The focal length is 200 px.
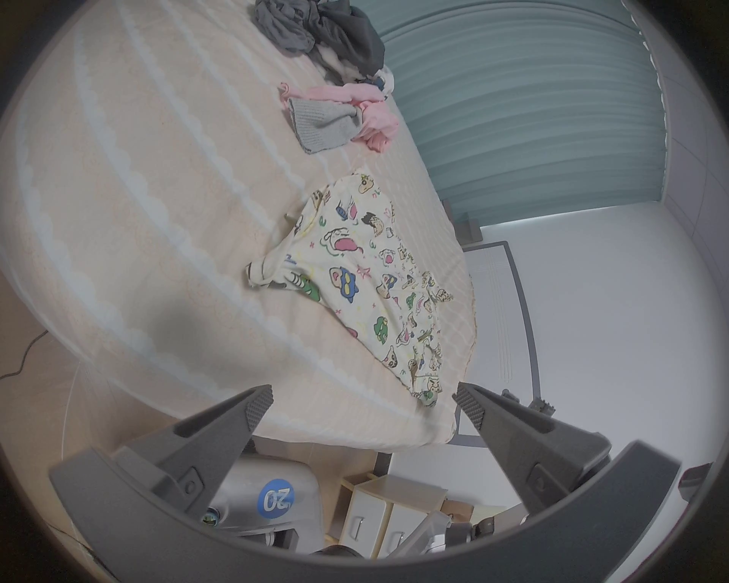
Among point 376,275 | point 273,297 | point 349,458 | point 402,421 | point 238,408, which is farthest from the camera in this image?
point 349,458

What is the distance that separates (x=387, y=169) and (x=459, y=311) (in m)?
0.666

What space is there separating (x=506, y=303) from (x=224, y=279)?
144.7 cm

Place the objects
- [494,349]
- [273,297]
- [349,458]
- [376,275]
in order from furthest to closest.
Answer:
1. [494,349]
2. [349,458]
3. [376,275]
4. [273,297]

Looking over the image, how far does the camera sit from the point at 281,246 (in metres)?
0.156

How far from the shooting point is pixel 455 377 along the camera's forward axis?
741 millimetres

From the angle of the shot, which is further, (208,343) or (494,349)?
(494,349)

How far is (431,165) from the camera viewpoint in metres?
1.372

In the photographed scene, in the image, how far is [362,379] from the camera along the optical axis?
0.939 ft

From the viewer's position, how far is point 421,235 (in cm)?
69.0

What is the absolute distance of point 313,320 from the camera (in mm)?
224

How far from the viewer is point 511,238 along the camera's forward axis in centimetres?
141.1

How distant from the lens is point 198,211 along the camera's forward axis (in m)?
0.126

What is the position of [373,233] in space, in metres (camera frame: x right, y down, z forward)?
(0.016, -0.103, 0.338)

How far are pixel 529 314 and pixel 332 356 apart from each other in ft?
4.345

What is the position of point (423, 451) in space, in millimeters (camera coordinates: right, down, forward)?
(330, 885, 882)

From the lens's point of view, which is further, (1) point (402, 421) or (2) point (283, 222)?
(1) point (402, 421)

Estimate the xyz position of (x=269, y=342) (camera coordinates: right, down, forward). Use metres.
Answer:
(-0.091, 0.049, 0.174)

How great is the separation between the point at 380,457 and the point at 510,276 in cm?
150.6

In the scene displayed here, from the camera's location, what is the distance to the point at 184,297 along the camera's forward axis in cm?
11.7

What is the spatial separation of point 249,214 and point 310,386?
7.66 inches

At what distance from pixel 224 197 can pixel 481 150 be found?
5.649ft

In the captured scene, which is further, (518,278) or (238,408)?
(518,278)
